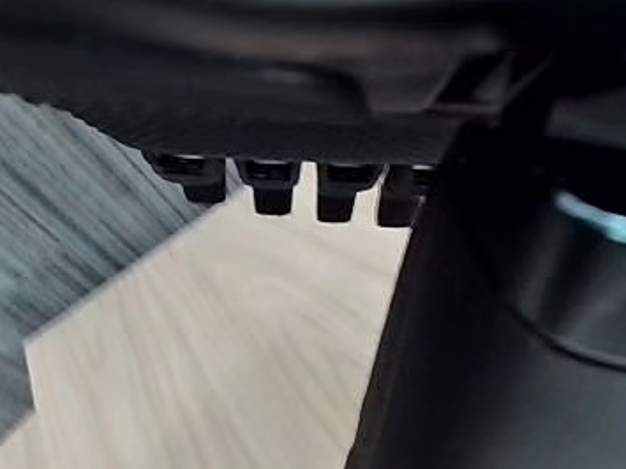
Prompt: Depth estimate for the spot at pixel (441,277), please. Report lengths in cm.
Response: 5 cm

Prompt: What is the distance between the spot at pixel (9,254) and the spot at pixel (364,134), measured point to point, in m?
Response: 0.60 m

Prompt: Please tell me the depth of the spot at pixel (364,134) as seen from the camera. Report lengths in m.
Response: 0.06 m

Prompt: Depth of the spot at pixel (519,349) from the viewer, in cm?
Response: 5 cm

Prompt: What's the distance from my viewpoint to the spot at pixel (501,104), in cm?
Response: 5 cm

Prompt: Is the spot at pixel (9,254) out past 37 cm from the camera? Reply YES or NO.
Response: YES

